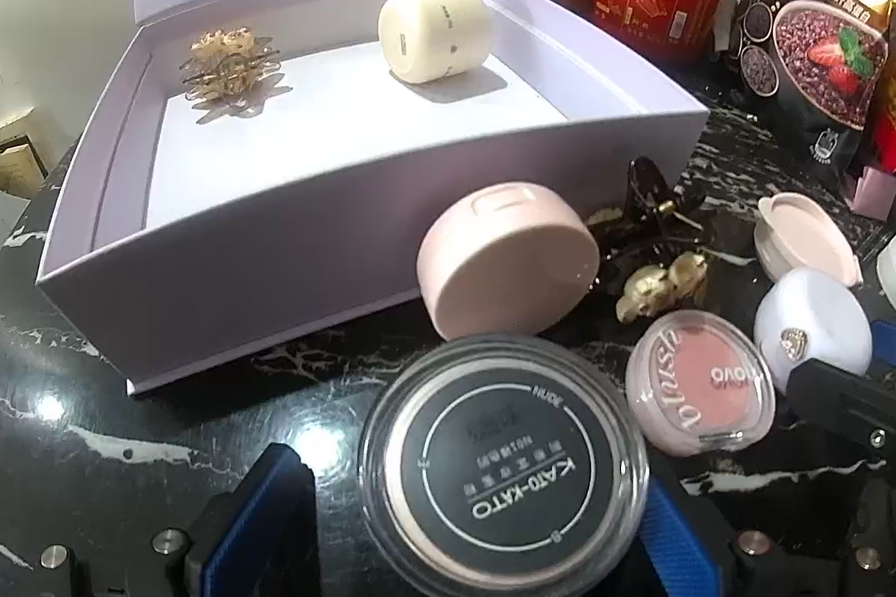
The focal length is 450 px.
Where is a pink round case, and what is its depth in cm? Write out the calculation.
Location: (508, 258)
Edge pixels: (421, 295), (588, 230)
Size in pixels = √((588 - 421)² + (295 - 230)²) = 179 px
Physical size ≈ 4.6 cm
Distance from the camera = focal length · physical size / size in pixels = 450 · 4.6 / 179 = 11.6 cm
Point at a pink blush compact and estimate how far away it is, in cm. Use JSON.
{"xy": [699, 383], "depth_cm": 12.9}
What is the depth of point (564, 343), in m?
0.145
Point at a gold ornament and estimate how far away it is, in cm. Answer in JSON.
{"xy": [229, 67], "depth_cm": 19.1}
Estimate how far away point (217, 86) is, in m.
0.196
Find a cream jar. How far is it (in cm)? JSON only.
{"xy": [435, 34], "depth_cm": 19.1}
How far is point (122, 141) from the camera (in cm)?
14.7
